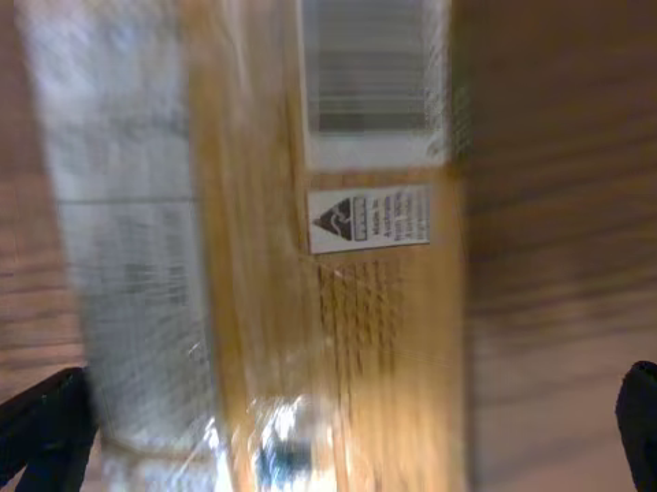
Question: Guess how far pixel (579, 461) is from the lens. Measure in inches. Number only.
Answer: 4.6

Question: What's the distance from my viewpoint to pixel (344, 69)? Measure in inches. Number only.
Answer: 2.9

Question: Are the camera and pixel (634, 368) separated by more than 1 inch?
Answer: yes

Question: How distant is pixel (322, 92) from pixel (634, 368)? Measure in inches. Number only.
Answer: 3.2

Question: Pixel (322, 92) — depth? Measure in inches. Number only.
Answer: 2.9

